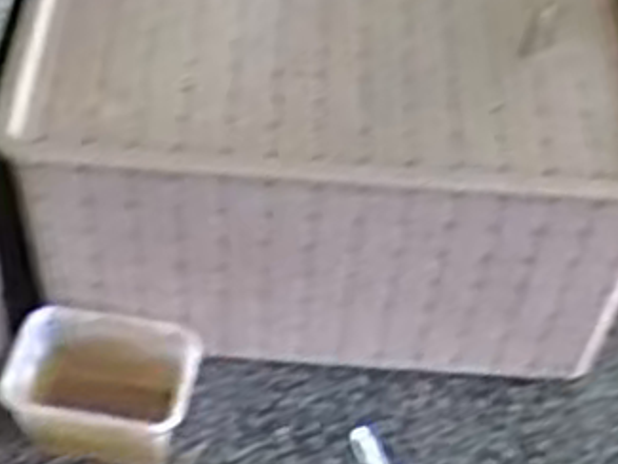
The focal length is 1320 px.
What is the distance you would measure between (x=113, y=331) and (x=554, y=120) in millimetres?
291

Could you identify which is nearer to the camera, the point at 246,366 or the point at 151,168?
the point at 151,168

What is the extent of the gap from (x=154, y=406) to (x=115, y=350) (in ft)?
0.136

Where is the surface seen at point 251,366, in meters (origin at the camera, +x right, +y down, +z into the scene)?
(-0.037, 0.087, 0.855)

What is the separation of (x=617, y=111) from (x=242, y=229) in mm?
231

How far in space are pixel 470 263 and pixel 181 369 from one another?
0.184 metres

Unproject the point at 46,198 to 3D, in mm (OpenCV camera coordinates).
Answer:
(-150, -19, 751)

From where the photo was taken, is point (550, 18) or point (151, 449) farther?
point (550, 18)

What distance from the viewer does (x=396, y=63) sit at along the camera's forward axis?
81.8 centimetres

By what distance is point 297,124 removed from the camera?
0.767 meters

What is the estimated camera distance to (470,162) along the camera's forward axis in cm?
75.1

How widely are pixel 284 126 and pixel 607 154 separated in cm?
18.4

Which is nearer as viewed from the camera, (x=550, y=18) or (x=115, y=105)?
(x=115, y=105)

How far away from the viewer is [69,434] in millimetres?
763

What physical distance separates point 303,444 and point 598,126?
0.850 feet

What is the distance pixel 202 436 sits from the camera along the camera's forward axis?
811 mm

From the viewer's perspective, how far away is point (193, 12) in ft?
2.758

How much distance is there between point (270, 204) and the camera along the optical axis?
0.750m

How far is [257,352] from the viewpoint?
84.1 centimetres

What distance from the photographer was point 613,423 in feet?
2.741

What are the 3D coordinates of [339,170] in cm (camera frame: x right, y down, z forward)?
(1.7, -3.4, 73.7)
